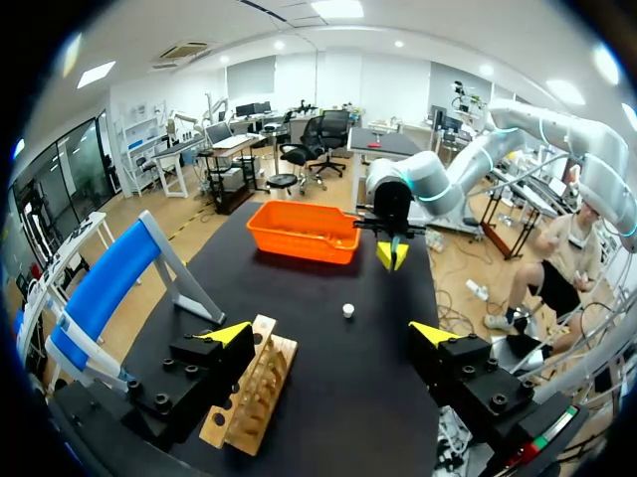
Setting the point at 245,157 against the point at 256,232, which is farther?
the point at 245,157

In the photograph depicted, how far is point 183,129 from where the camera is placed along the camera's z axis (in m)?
3.101

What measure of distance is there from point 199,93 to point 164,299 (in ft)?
19.033

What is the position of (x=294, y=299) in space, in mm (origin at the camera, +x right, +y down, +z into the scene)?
(-80, 115, 466)

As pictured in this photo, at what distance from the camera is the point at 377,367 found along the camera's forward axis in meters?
0.349

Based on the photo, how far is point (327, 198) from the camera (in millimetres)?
2416

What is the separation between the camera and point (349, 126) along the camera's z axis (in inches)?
116.91

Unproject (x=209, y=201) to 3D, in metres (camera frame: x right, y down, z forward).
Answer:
(-1.569, -0.626, 2.407)

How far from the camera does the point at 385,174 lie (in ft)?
1.455

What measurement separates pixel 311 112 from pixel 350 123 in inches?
49.12

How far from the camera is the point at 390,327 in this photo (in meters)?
0.417

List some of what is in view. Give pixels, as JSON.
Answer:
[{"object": "rack", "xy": [254, 393]}]

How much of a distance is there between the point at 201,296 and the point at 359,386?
1.126 ft

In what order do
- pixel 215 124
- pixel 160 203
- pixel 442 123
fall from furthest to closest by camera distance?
pixel 442 123
pixel 160 203
pixel 215 124

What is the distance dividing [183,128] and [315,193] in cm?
347.5

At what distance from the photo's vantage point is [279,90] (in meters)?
4.165

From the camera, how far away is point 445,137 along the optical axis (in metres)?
3.446

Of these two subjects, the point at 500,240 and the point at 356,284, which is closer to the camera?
the point at 356,284
